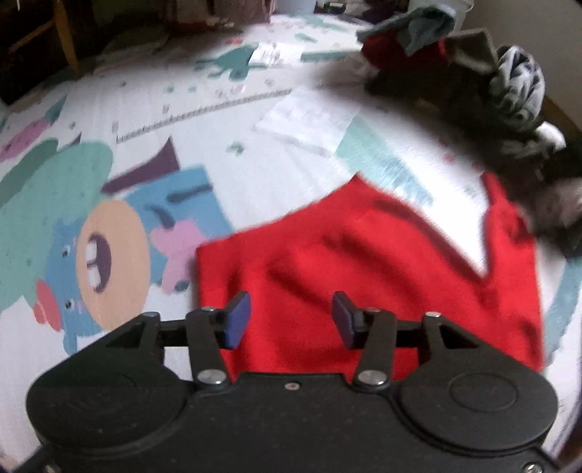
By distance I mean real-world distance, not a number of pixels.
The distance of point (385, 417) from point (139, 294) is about 25.8 cm.
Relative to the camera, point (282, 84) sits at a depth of 46.9 cm.
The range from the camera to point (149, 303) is 23.2 cm.
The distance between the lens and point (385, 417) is 4.7 cm.
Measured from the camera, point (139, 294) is 23.5 cm away.
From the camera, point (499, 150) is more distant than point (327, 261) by 11.1 cm.
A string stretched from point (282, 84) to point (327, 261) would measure 38.4 cm.
